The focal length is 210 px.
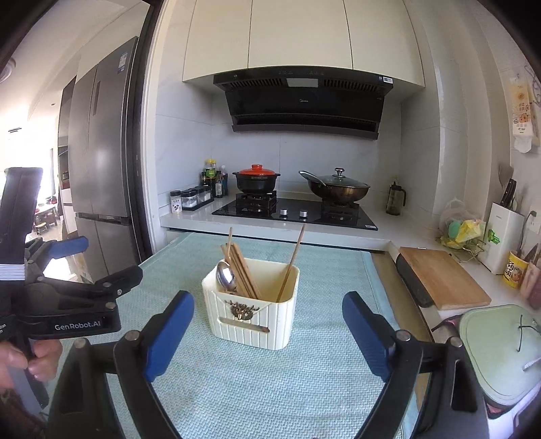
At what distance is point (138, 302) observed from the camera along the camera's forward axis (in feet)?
1.443

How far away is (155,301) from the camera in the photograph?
1.493ft

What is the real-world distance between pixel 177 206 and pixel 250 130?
0.642 m

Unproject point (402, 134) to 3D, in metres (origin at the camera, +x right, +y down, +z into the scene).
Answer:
(0.833, -0.607, 0.973)

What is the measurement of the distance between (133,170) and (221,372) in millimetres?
898

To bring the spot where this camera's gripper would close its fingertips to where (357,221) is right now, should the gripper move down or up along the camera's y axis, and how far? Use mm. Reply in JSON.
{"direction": "up", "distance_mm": 94}

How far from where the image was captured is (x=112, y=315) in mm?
96

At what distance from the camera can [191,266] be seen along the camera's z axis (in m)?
0.623

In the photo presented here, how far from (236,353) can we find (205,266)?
347 mm

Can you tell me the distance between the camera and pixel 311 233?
77.0cm

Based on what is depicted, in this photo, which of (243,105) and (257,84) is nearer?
(257,84)

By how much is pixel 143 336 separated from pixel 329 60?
1078mm

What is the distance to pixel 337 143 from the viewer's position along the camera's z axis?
1.138m

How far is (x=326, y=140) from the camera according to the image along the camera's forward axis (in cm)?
115.1

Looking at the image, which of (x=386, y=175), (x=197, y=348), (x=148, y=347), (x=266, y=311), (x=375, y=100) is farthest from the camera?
(x=386, y=175)

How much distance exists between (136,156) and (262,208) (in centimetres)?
66.6

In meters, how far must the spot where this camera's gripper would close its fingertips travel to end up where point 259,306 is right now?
0.199

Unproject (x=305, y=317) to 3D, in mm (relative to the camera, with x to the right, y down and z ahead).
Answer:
(86, 190, 438)

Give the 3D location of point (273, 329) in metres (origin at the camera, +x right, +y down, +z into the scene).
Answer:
(0.011, 0.163, 0.325)

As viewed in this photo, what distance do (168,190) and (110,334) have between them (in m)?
0.791

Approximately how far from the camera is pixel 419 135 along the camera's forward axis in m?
0.758

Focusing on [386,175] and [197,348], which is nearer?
[197,348]

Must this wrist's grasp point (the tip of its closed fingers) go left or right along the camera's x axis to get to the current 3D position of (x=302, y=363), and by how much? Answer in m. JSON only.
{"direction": "right", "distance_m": 0.063}

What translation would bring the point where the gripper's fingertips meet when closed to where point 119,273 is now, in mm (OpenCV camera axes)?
(-122, -4, 7)

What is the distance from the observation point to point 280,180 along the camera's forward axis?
130.9 centimetres

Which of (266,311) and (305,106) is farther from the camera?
(305,106)

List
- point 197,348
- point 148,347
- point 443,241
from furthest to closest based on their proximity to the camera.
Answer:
point 443,241, point 197,348, point 148,347
